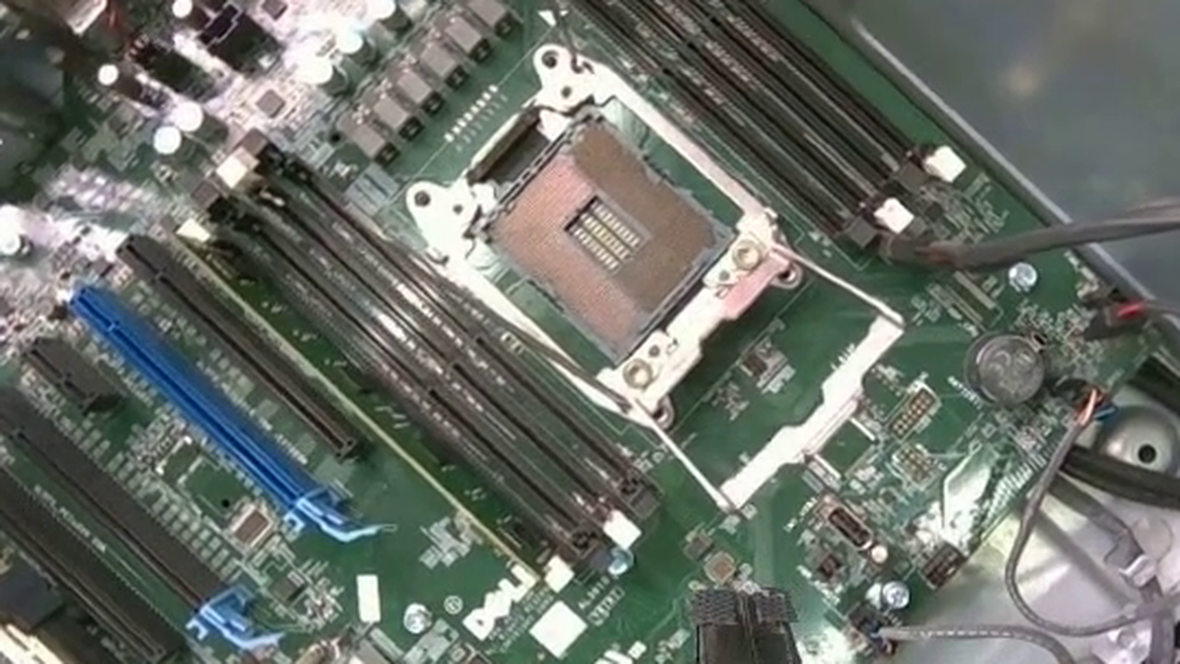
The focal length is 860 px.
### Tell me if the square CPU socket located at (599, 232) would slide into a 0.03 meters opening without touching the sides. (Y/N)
N.

